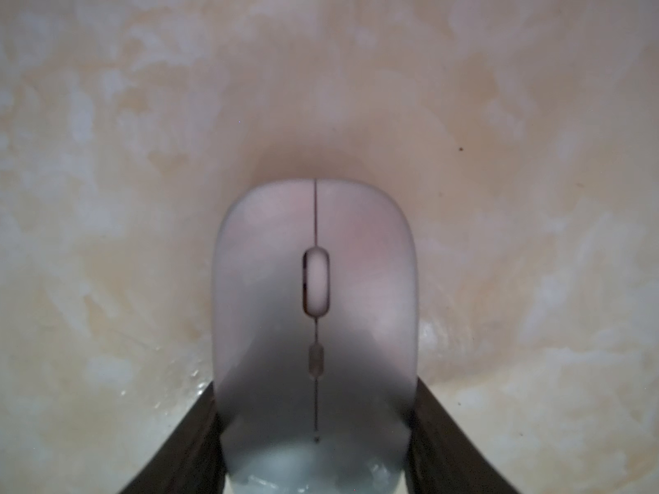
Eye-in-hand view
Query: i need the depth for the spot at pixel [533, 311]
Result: 10.3 cm
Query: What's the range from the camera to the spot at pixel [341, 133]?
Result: 8.6 cm
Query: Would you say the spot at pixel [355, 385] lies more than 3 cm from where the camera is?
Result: Yep
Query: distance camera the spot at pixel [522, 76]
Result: 8.7 cm
